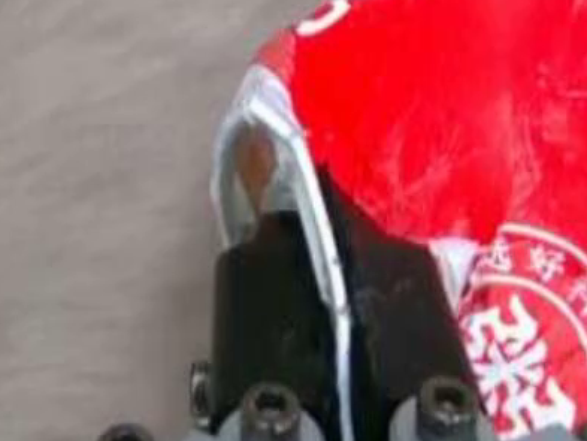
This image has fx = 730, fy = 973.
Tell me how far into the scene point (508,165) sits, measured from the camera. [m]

0.151m.

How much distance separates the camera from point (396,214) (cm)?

14.5cm.

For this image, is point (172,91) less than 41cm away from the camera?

Yes.

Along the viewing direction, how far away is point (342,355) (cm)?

10.9cm.

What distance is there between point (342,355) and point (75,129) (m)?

0.080m.

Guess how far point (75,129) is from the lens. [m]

0.158m.

